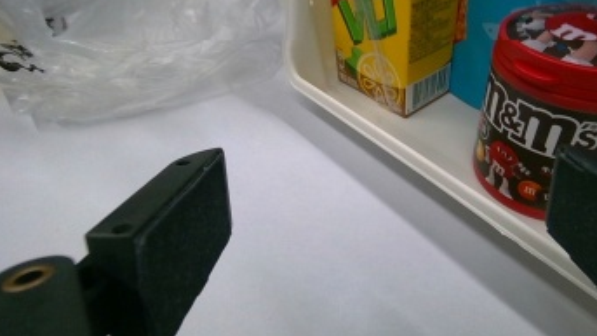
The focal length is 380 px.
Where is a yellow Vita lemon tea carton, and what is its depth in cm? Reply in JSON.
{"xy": [397, 11], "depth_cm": 19.0}
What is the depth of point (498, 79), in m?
0.146
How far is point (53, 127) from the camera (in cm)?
23.8
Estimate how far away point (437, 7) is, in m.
0.195
